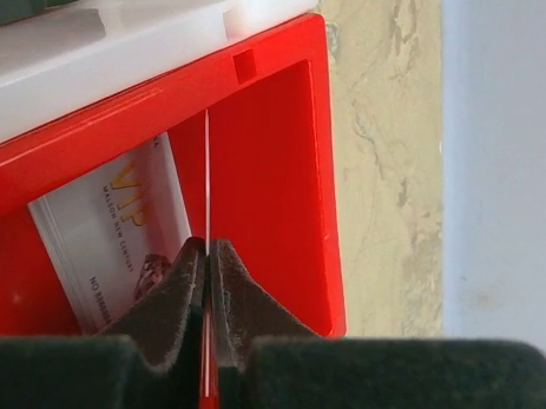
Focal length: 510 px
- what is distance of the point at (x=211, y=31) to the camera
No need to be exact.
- About 0.11 metres
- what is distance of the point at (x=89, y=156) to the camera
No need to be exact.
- About 0.09 metres
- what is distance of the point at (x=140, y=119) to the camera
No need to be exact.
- About 0.10 metres
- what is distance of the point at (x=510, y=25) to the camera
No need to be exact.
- About 0.40 metres
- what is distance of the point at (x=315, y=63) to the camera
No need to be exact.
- About 0.14 metres
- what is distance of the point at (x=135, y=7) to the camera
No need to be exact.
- About 0.13 metres
